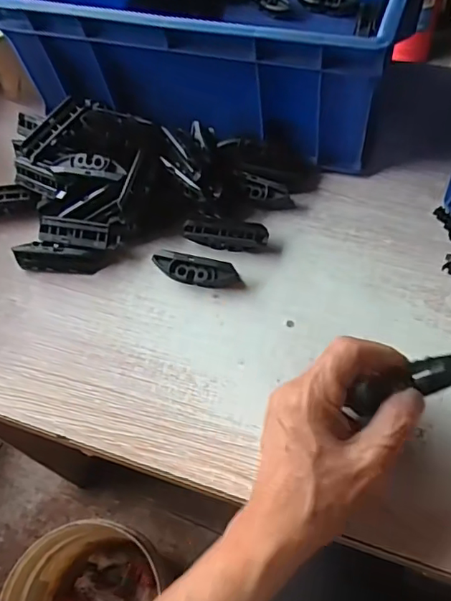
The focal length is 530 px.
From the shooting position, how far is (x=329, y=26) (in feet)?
1.92

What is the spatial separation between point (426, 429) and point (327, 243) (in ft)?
0.56

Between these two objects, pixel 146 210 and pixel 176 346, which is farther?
pixel 146 210

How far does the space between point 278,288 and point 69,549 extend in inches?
29.28

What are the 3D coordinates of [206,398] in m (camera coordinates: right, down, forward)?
(-0.014, 0.073, 0.386)

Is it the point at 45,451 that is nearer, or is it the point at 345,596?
the point at 345,596

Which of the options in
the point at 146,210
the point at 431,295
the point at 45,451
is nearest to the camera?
the point at 431,295

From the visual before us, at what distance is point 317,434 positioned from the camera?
284 mm

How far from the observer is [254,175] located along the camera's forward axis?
18.25 inches

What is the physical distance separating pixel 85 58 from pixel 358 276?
29.8cm

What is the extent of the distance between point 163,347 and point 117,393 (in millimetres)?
51

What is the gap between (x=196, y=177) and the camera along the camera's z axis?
44.4 centimetres

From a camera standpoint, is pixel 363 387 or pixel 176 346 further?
pixel 176 346

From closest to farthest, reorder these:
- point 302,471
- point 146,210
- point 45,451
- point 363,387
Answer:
1. point 302,471
2. point 363,387
3. point 146,210
4. point 45,451

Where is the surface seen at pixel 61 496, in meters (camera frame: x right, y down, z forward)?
(-0.351, 0.418, 1.103)

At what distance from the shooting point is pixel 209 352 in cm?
40.6

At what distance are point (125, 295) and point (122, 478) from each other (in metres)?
0.78

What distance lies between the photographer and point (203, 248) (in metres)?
0.46

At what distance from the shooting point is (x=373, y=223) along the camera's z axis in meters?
0.45

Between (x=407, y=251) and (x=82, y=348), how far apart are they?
0.27 metres

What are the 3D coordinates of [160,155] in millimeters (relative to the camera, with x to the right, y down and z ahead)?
(-55, -122, 463)

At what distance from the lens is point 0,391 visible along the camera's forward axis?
0.41 m

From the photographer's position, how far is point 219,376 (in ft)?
1.29
